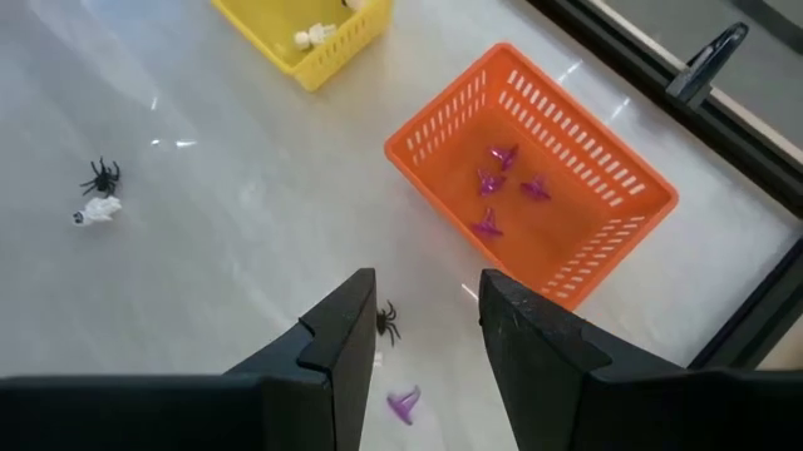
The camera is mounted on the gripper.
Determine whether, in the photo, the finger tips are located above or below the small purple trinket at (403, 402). above
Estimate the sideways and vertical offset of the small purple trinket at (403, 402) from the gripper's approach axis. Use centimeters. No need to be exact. 1 left / 16 down
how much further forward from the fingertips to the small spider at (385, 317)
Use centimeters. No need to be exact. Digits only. 16
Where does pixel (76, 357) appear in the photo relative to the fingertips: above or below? below
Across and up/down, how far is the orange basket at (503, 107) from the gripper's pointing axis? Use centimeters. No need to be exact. 7 right / 3 up
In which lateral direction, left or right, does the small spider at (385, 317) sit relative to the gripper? left
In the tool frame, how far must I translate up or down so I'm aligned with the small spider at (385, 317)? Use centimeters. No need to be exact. 11 down
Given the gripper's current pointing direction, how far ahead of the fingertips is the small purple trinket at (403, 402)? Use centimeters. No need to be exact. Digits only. 13
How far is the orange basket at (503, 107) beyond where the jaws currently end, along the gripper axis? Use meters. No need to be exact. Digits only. 0.23
